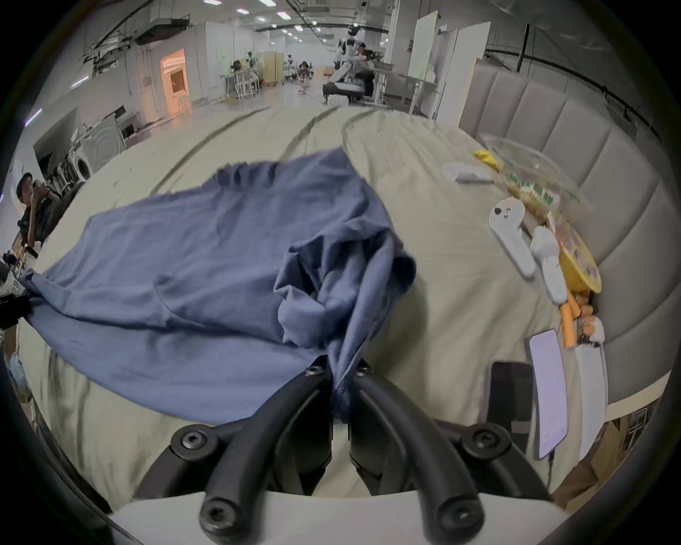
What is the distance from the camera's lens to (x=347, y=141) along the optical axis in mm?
361

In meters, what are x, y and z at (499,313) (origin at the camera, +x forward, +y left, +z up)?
(0.182, -0.183, -0.046)

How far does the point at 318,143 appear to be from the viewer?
347mm

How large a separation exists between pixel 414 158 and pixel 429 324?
329mm

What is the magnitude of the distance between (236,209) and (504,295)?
34.4cm

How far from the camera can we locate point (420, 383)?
146 millimetres

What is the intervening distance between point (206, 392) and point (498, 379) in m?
0.266

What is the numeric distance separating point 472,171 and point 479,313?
1.129ft

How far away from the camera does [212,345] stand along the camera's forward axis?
5.75 inches

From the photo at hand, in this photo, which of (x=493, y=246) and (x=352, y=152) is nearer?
(x=493, y=246)

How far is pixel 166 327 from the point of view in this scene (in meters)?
0.141

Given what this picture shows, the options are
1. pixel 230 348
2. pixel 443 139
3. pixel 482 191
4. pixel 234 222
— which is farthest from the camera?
pixel 443 139

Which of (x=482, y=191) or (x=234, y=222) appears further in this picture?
(x=482, y=191)

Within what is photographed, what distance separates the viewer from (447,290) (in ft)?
0.634

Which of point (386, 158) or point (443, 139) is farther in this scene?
point (443, 139)

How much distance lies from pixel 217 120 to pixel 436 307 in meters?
0.829

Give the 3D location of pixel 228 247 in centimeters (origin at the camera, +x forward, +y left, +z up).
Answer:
(18.9, 11.7, 2.7)

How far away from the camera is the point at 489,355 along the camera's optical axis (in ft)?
0.515

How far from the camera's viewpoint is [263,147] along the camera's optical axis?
1.092 ft

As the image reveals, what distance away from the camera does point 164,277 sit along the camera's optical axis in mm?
160

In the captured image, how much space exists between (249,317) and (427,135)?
0.607 meters

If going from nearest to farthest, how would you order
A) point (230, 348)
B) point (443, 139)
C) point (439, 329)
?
point (230, 348), point (439, 329), point (443, 139)

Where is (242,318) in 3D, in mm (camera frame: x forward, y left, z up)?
(151, 81, -37)
